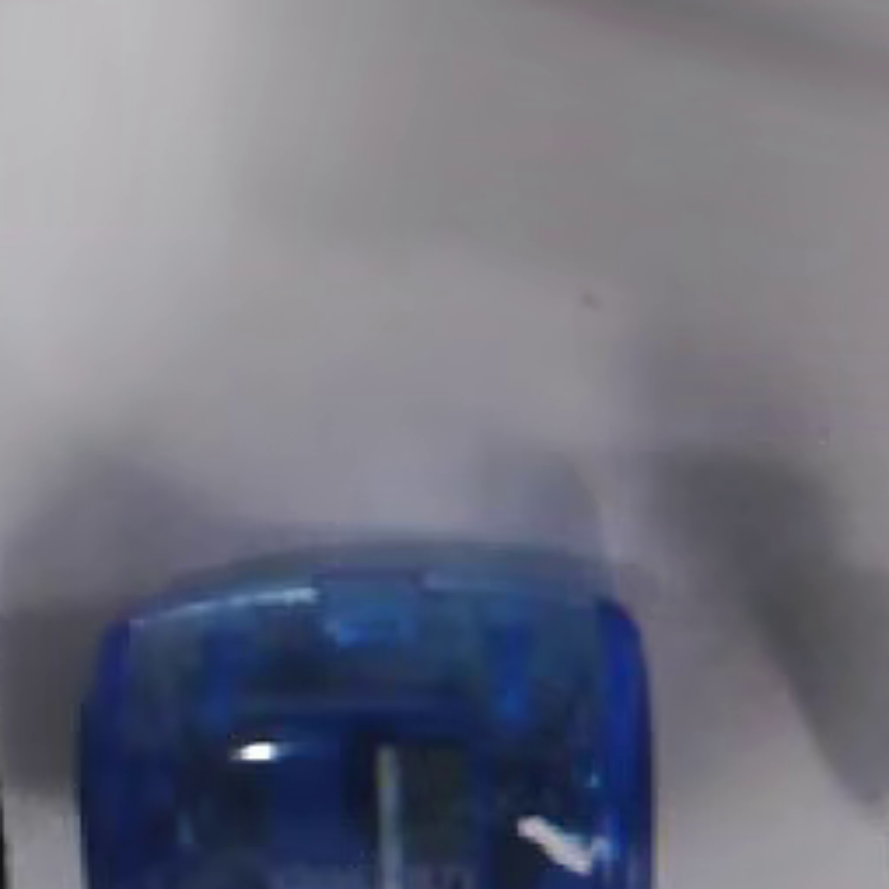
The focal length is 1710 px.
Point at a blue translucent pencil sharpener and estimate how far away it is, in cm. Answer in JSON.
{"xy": [369, 764], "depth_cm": 10.6}
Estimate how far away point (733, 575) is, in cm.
12.0
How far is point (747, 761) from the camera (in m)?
0.125
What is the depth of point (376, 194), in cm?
11.0
